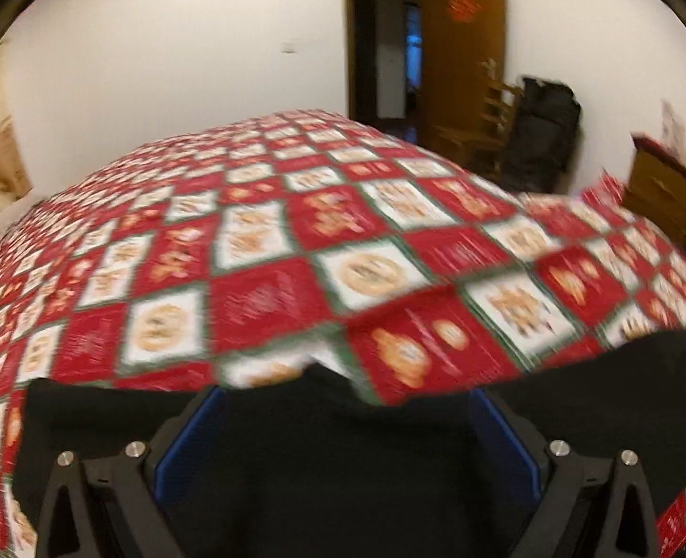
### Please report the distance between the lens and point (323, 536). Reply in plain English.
Point (323, 536) has a depth from the camera of 3.6 in.

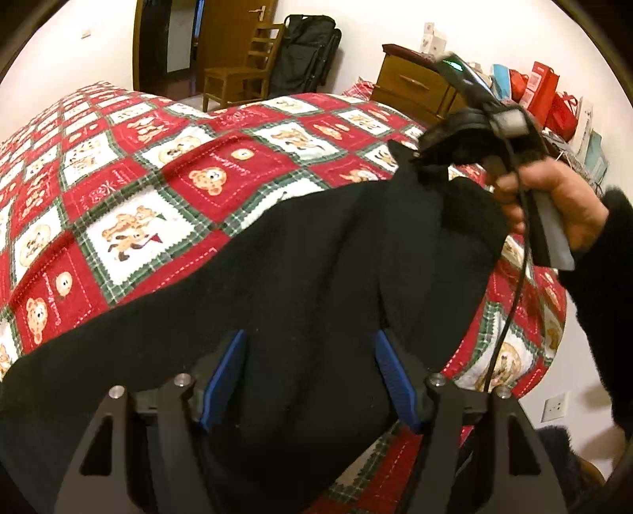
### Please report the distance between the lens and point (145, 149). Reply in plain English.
Point (145, 149) has a depth from the camera of 8.4 in.

